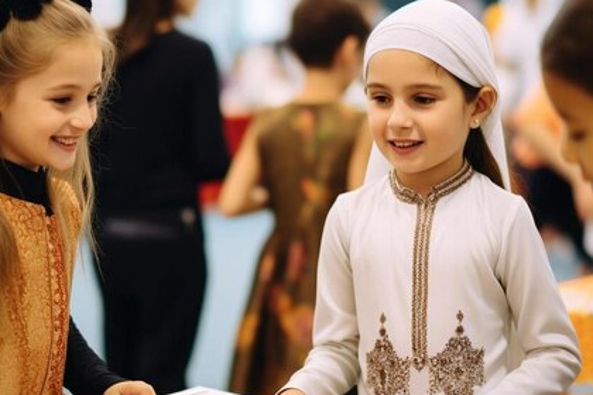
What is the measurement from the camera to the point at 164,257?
3876 mm

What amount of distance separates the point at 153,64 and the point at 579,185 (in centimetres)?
373

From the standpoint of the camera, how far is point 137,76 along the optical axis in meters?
3.80

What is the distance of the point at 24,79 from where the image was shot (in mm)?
1948

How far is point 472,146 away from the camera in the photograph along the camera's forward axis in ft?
7.09

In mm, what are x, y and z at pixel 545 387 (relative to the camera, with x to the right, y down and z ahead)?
(402, 306, 1898)

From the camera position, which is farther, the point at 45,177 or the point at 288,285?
the point at 288,285

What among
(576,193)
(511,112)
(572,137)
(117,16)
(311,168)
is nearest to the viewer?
(572,137)

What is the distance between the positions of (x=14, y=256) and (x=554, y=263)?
7.74m

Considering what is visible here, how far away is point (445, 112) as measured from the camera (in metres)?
2.01

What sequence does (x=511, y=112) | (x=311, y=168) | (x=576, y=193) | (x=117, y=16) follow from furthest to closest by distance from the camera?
(x=117, y=16)
(x=511, y=112)
(x=576, y=193)
(x=311, y=168)

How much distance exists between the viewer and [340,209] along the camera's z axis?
2.18 metres

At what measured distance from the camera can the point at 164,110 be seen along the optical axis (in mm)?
3821

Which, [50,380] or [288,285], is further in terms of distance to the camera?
[288,285]

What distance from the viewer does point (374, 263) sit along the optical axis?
209cm

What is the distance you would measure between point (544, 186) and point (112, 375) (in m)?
6.03

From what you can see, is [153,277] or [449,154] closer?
[449,154]

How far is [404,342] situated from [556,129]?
4833mm

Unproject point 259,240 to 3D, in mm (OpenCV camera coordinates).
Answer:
(-332, 382, 10459)

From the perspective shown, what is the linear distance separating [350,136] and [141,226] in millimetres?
746

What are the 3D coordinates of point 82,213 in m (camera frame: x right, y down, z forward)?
(-0.39, 0.03, 2.15)

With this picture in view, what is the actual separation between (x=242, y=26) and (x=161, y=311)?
39.5 ft

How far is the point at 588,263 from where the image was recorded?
8.04m
